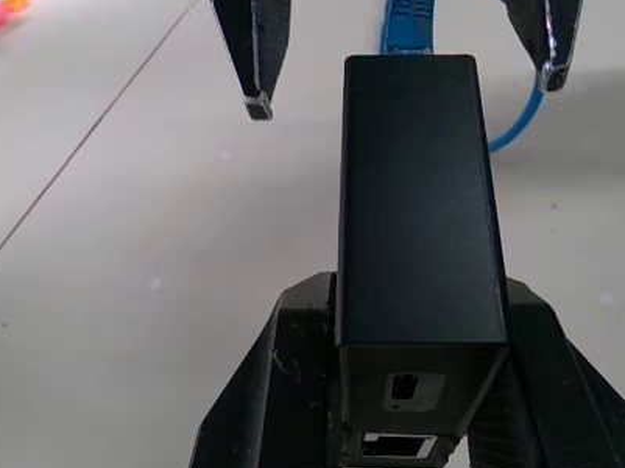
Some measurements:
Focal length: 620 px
- required jaw opening for the small matte black rectangular box: 0.7 inches
- the small matte black rectangular box major axis length: 2.4 inches
- the small matte black rectangular box z distance from camera: 2.6 inches
